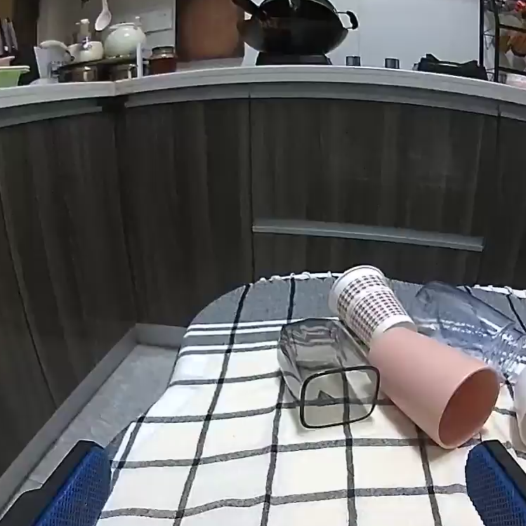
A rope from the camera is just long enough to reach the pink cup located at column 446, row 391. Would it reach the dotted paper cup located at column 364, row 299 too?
No.
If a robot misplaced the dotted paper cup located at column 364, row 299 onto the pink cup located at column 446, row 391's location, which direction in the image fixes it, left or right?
Left.
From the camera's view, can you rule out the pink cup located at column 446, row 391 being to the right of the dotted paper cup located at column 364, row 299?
No.
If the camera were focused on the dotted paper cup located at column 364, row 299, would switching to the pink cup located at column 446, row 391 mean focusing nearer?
Yes.
